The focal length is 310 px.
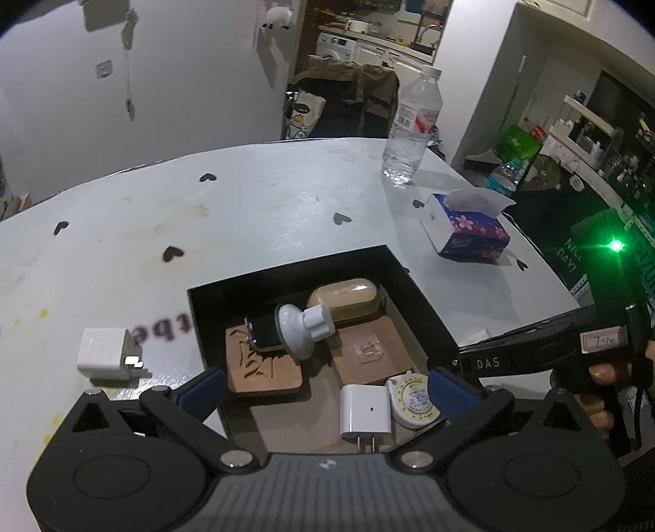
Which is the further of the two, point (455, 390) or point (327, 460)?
point (455, 390)

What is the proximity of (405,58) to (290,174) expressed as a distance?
1.875 metres

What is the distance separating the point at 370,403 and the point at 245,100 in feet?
3.583

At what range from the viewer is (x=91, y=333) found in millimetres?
222

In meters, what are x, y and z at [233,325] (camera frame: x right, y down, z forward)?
(-0.084, 0.024, 0.265)

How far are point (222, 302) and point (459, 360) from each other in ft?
0.653

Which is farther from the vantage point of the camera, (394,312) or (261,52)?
(261,52)

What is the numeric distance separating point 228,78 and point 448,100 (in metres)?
1.290

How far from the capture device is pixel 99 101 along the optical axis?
0.618 m

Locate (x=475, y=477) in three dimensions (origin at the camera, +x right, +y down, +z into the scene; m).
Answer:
(0.031, 0.037, 0.050)

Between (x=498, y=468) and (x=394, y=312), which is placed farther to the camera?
(x=394, y=312)

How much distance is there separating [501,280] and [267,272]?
0.350 m

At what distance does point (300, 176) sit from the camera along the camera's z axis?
46.7cm

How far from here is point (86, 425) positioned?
0.066 m

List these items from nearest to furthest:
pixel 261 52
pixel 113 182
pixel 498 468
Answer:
pixel 498 468, pixel 113 182, pixel 261 52

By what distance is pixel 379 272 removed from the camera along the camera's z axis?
31.5 centimetres

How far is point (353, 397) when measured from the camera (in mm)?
240

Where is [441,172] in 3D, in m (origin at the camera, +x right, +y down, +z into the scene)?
(0.246, -0.273, 0.584)

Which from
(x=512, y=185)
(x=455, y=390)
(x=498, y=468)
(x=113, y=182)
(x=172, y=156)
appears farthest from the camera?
(x=512, y=185)

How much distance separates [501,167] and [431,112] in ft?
4.403

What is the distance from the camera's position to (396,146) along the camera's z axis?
0.469 meters

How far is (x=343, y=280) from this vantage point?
0.308m

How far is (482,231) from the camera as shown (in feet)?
1.247
